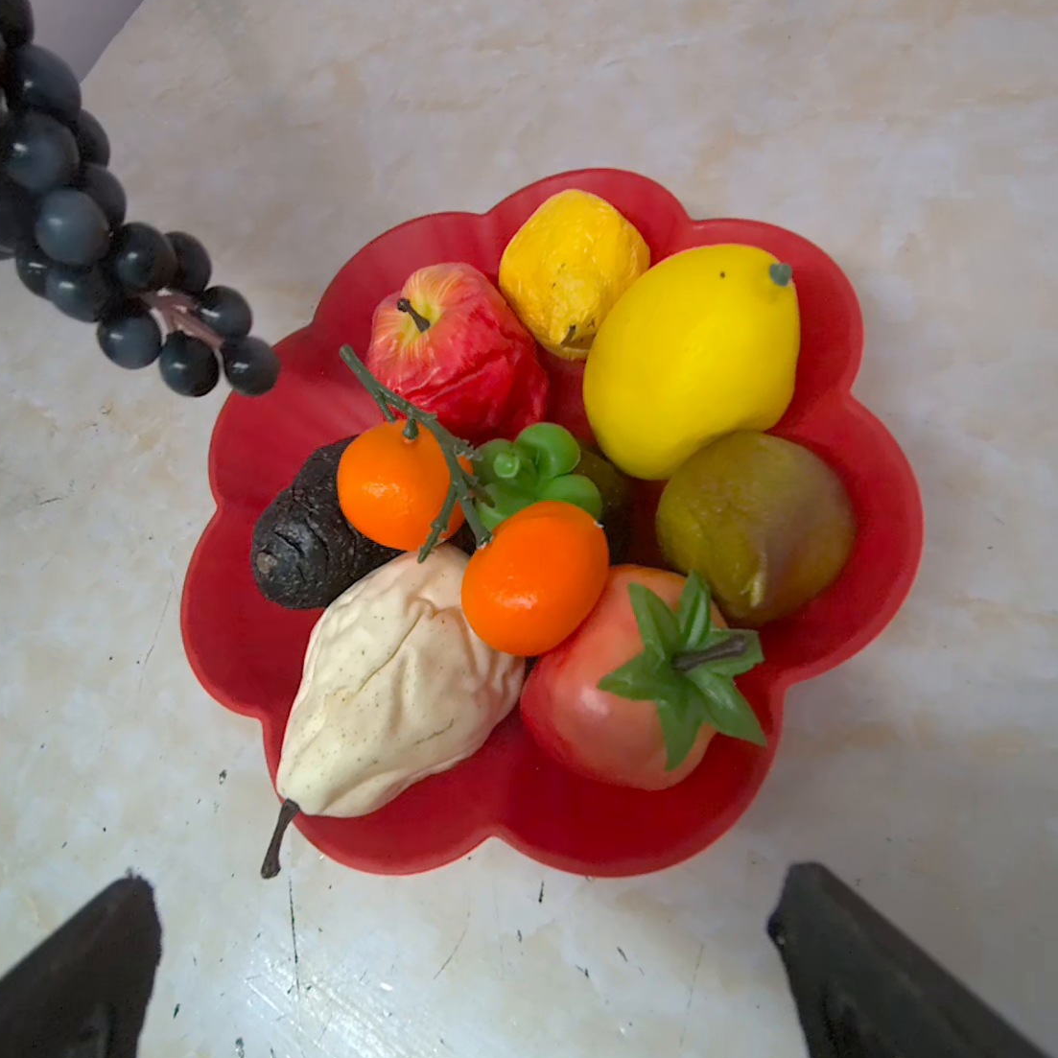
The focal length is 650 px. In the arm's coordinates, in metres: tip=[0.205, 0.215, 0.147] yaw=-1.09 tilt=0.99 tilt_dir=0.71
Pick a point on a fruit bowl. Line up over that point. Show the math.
Fruit bowl: at (598, 831)
Where the gripper would land: (611, 913)
Offset right in the image ~ 0.005 m (as if seen from straight overhead; perspective puts the point's pixel left of the landing spot)
Offset up in the image ~ 0.019 m
Image right, in the arm's axes = (cos(yaw), sin(yaw)) = (cos(-1.09), sin(-1.09)) = (0.462, -0.887)
Image up, in the arm's axes = (-sin(yaw), cos(yaw)) = (0.887, 0.462)
Move = offset right * image right + offset up * image up = 0.005 * (0.462, -0.887) + 0.019 * (0.887, 0.462) = (0.019, 0.004) m
Target = tip + move = (0.205, 0.215) + (0.019, 0.004) = (0.224, 0.219) m
Distance to move = sqrt(0.019**2 + 0.004**2) = 0.019 m
Already lined up (within 0.02 m)? 0.019 < 0.02, so yes
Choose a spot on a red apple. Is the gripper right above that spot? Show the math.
Red apple: at (450, 342)
Where the gripper would land: (611, 913)
Offset right in the image ~ -0.029 m
Offset up in the image ~ 0.170 m
Image right, in the arm's axes = (cos(yaw), sin(yaw)) = (cos(-1.09), sin(-1.09)) = (0.462, -0.887)
Image up, in the arm's axes = (-sin(yaw), cos(yaw)) = (0.887, 0.462)
Move = offset right * image right + offset up * image up = -0.029 * (0.462, -0.887) + 0.170 * (0.887, 0.462) = (0.137, 0.104) m
Target = tip + move = (0.205, 0.215) + (0.137, 0.104) = (0.342, 0.319) m
Distance to move = sqrt(0.137**2 + 0.104**2) = 0.172 m
Lined up (within 0.02 m)? 0.172 >= 0.02, so no
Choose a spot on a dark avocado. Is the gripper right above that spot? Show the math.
Dark avocado: at (310, 554)
Where the gripper would land: (611, 913)
Offset right in the image ~ -0.081 m
Offset up in the image ~ 0.101 m
Image right, in the arm's axes = (cos(yaw), sin(yaw)) = (cos(-1.09), sin(-1.09)) = (0.462, -0.887)
Image up, in the arm's axes = (-sin(yaw), cos(yaw)) = (0.887, 0.462)
Move = offset right * image right + offset up * image up = -0.081 * (0.462, -0.887) + 0.101 * (0.887, 0.462) = (0.052, 0.119) m
Target = tip + move = (0.205, 0.215) + (0.052, 0.119) = (0.257, 0.334) m
Distance to move = sqrt(0.052**2 + 0.119**2) = 0.130 m
Lined up (within 0.02 m)? 0.130 >= 0.02, so no
